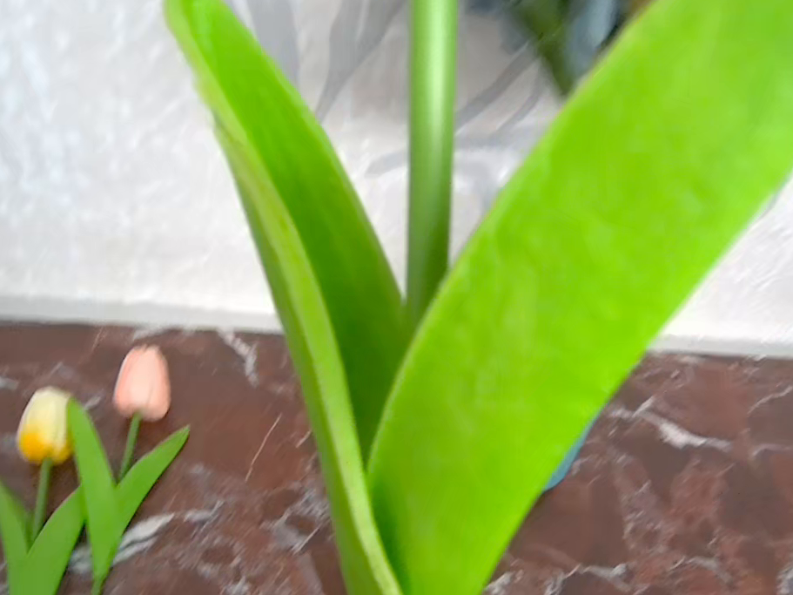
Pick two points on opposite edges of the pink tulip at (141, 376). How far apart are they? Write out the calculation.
Real size: about 4.8 cm
Opposite edges: (141, 344), (141, 417)
Size in pixels = 417 - 344 = 73 px
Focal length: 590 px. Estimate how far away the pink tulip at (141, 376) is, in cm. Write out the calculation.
Distance = focal length * real size / size in pixels = 590 * 4.8 / 73 = 38.8 cm
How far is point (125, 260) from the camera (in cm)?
49.1
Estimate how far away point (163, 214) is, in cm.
46.9
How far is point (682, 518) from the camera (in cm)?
46.6
